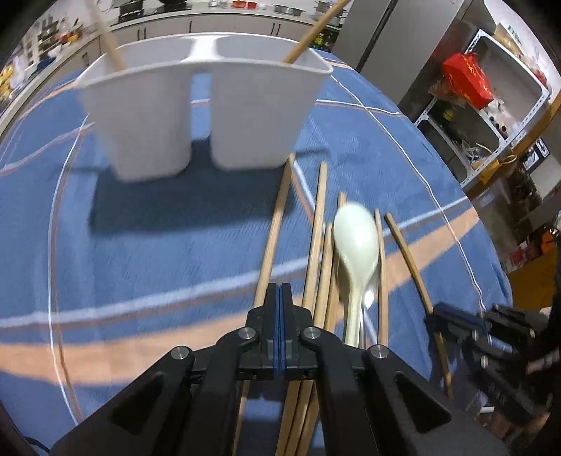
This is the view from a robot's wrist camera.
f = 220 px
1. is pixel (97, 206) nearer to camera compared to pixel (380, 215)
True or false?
true
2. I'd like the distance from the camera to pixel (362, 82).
365 millimeters
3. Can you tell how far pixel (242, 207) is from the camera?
154 millimeters
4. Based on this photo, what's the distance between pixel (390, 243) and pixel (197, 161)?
180 millimeters
